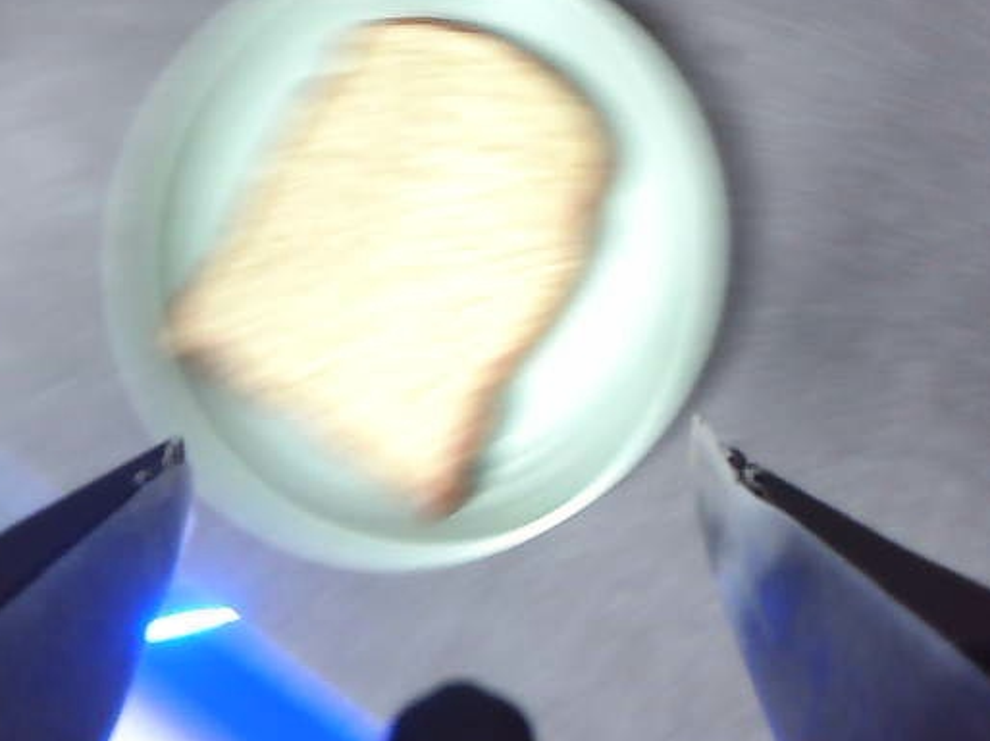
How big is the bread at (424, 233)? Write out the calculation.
Physical size ≈ 14.2 cm
Edge pixels: (303, 421), (536, 60)
Apparent size = √((536 − 303)² + (421 − 60)²) = 430 px
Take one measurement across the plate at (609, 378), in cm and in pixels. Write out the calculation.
Physical size ≈ 23.0 cm
Edge pixels: (104, 256), (725, 256)
Apparent size = 725 − 104 = 621 px
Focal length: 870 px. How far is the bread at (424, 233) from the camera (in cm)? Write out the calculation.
Depth = focal length × physical size ÷ apparent size = 870 × 14.2 ÷ 430 = 28.7 cm
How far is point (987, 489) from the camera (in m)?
0.239
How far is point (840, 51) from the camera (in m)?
0.261
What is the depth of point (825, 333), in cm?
25.6
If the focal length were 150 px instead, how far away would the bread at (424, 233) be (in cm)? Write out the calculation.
Depth = focal length × physical size ÷ apparent size = 150 × 14.2 ÷ 430 = 5.0 cm
